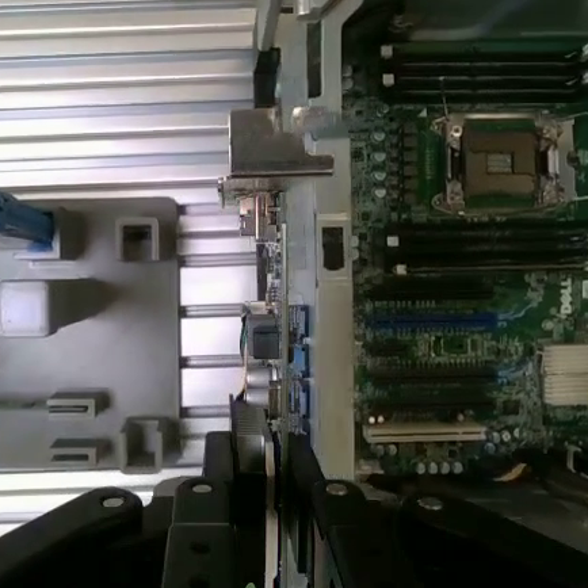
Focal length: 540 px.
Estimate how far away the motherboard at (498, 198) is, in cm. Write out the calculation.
Real size ≈ 30.2 cm
Edge pixels: (497, 44), (502, 455)
Apparent size = √((502 - 497)² + (455 - 44)²) = 411 px
Depth = focal length × real size / apparent size = 540 × 30.2 / 411 = 39.7 cm
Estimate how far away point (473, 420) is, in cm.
39.4
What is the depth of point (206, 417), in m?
0.417
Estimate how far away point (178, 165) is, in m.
0.415
